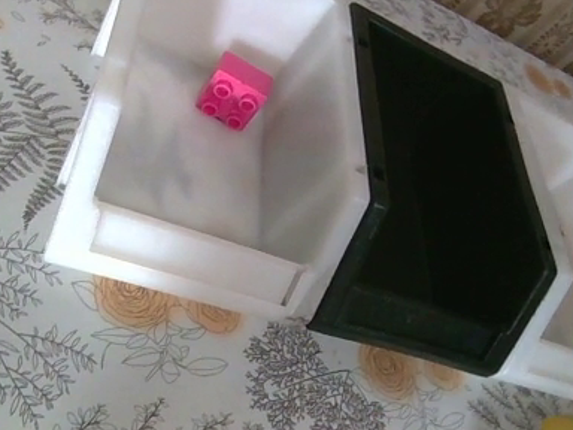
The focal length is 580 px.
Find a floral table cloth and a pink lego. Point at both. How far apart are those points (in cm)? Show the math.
Floral table cloth: at (133, 429), depth ≈ 23.7 cm
Pink lego: at (236, 90), depth ≈ 32.3 cm
Gap in the image plane ≈ 16.6 cm
Depth gap = 32.3 − 23.7 = 8.6 cm
Distance = √(gap in the image plane² + depth gap²) = √(16.6² + 8.6²) = 18.7 cm
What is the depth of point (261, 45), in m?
0.343
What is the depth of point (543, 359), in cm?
31.8
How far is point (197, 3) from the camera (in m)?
0.320
